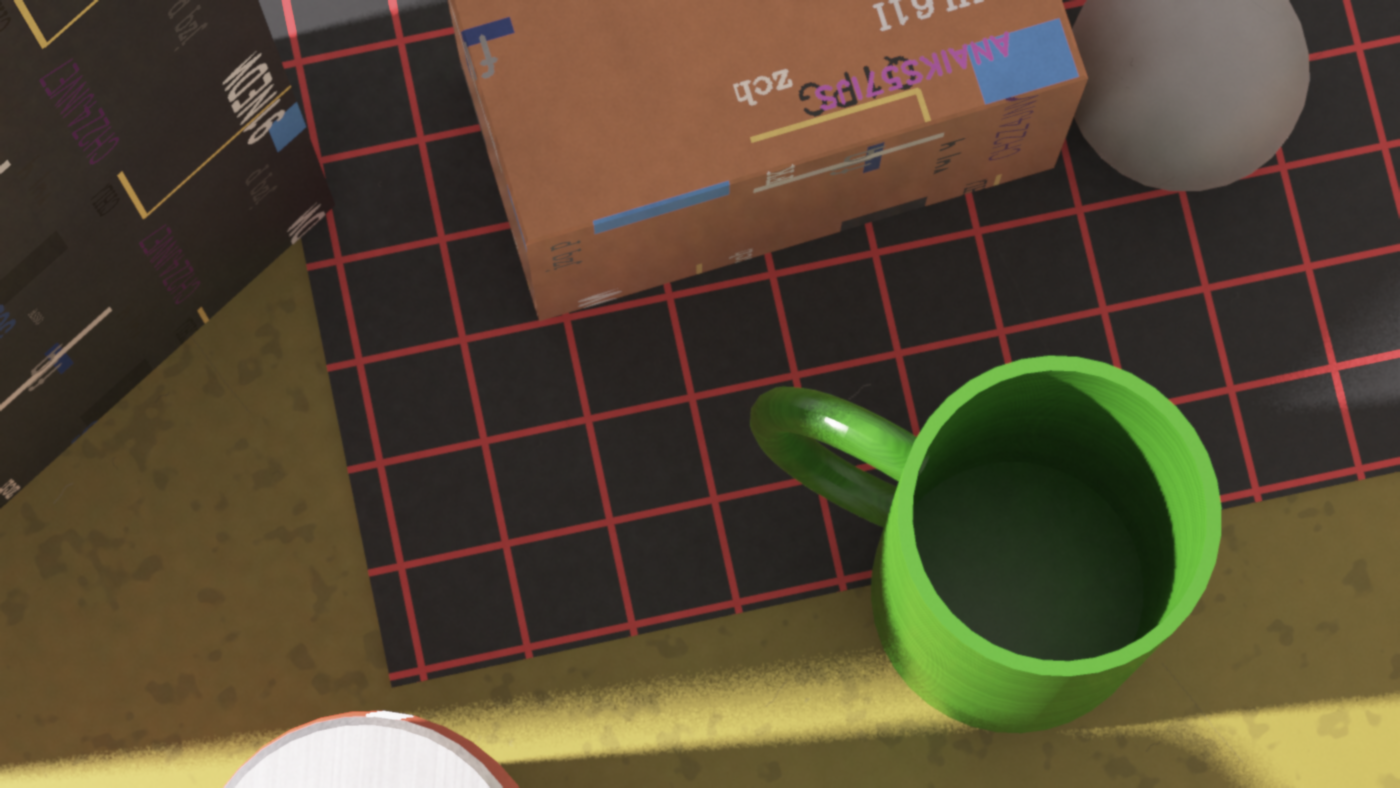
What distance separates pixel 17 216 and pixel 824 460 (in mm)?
210

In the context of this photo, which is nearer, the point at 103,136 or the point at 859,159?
the point at 103,136

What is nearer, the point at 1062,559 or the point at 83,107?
the point at 83,107

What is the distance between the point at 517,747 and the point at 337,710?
43mm

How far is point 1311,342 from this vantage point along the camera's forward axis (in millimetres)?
901

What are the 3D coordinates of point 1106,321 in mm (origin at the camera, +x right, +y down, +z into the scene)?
(97, -17, 901)

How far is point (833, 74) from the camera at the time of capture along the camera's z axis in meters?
0.83

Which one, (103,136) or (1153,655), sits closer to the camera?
(103,136)

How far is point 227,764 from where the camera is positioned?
0.88 meters

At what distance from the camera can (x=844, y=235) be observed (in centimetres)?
90.5

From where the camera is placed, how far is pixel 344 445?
0.90m

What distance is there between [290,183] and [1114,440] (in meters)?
0.20

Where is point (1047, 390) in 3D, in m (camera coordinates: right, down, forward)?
(0.074, -0.001, 0.805)

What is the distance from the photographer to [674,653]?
0.89 metres

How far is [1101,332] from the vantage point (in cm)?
90.1

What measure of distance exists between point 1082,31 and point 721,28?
0.308ft

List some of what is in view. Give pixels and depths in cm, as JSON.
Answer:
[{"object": "ball", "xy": [1190, 87], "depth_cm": 85.6}]

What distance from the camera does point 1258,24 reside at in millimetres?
860
